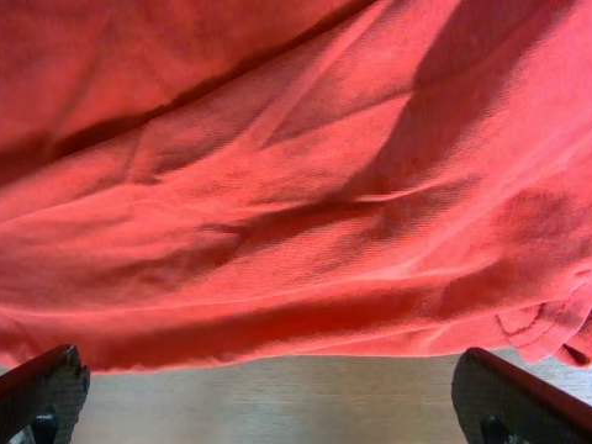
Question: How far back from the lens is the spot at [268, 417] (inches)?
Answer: 10.4 inches.

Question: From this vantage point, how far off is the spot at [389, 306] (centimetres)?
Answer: Approximately 18.1 centimetres.

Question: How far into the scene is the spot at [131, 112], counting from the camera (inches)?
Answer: Roughly 6.5 inches from the viewpoint.

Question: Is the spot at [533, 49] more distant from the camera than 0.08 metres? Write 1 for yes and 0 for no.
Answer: 1

